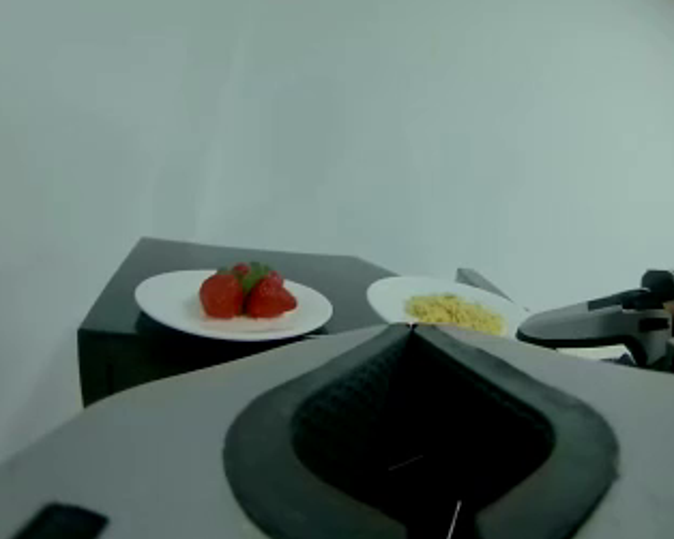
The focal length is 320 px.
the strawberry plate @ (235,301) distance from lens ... 23.9 cm
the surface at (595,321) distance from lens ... 18.8 cm
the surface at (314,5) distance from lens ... 79.1 cm
